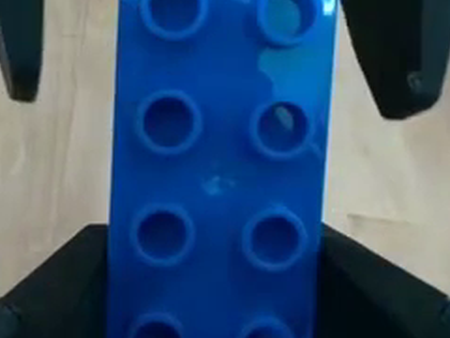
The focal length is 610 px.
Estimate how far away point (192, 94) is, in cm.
9.2
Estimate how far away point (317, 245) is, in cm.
9.2
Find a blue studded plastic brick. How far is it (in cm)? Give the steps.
Location: (225, 36)
Edges: (112, 165), (322, 175)
Size in the image = sqrt((322 - 112)^2 + (175 - 165)^2) = 210 px
Actual size ≈ 3.2 cm
Distance = focal length * actual size / size in the image = 610 * 3.2 / 210 = 9.3 cm
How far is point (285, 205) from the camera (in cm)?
9.2
